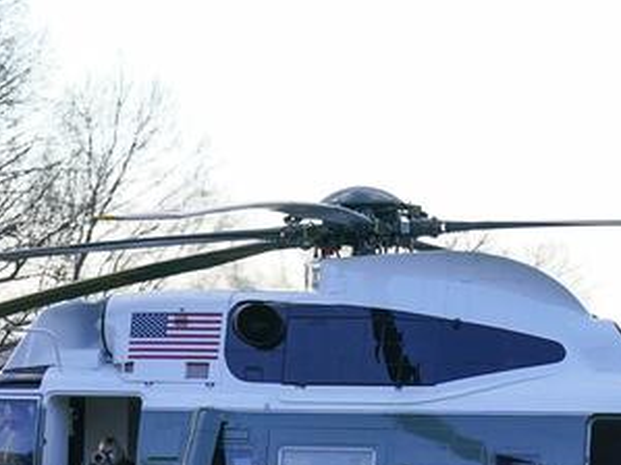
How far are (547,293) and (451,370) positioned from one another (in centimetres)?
82

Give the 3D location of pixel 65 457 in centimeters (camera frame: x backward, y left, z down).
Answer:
(-1690, 173, 160)

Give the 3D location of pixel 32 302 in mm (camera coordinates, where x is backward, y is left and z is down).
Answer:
(-16204, 1888, 473)

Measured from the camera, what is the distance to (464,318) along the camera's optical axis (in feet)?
53.1

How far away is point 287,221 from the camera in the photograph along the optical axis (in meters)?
16.6

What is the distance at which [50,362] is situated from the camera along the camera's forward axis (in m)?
17.0

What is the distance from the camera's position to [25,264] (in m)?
49.4

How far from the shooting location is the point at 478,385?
1607cm

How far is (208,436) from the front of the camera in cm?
1622

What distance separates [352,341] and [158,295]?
1383 millimetres

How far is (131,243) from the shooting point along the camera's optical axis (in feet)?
49.8

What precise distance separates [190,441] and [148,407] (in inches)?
16.4

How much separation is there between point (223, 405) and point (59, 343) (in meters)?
1.42

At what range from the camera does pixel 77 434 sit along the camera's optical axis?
17083 millimetres

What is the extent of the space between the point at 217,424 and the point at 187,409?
0.79 ft

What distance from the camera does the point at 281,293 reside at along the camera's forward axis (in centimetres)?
1654

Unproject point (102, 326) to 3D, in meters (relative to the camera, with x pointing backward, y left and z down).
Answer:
(-16.90, 1.47, 0.67)

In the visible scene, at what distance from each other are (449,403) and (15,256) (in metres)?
3.10
